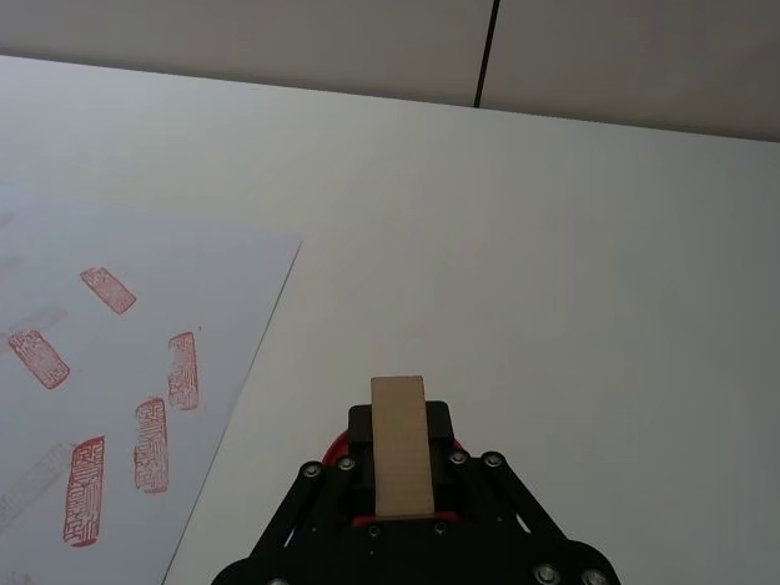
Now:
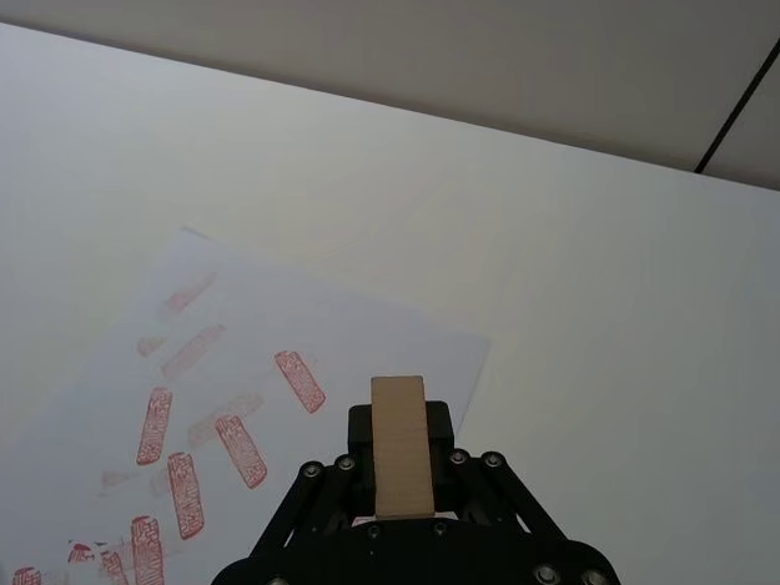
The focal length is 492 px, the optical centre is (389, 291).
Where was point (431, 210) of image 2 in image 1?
[240, 146]
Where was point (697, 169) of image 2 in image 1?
[474, 103]
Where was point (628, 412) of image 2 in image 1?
[432, 271]
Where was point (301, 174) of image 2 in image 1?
[107, 129]
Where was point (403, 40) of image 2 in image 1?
[200, 12]
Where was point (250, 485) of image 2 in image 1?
[49, 386]
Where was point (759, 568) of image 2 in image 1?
[550, 363]
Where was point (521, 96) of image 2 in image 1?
[316, 56]
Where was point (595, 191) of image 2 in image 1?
[390, 121]
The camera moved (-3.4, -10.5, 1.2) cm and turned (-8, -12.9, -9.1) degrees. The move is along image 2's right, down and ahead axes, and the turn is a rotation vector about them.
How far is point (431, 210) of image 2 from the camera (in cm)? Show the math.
Match in image 1: (240, 146)
Lens distortion: small
Corrected for the turn = (240, 146) rotated by (8, 12.9, 9.1) degrees = (380, 61)
Shift in y = 61 − 210 = -149 px
Pixels from centre = 61 − 291 = -230 px
Depth = (focal length × move down − pixels from centre × move ahead) ÷ shift = (492 × (-10.5) − (-230) × 1.2) ÷ (-149) = (-5166 − (-276)) ÷ (-149) = -4890 ÷ (-149) = 32.8 cm
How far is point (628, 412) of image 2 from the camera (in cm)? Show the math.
Match in image 1: (432, 271)
Lens distortion: small
Corrected for the turn = (432, 271) rotated by (8, 12.9, 9.1) degrees = (558, 215)
Shift in y = 215 − 412 = -197 px
Pixels from centre = 215 − 291 = -76 px
Depth = (focal length × move down − pixels from centre × move ahead) ÷ shift = (492 × (-10.5) − (-76) × 1.2) ÷ (-197) = (-5166 − (-91.2)) ÷ (-197) = -5074.8 ÷ (-197) = 25.8 cm
